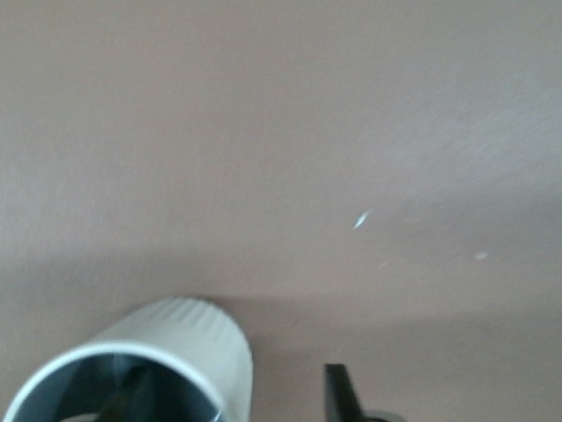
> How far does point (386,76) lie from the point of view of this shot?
0.229 metres
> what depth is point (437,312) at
0.228 metres
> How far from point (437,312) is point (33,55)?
0.246 metres
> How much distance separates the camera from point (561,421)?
0.227 metres
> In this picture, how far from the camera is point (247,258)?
0.229 metres
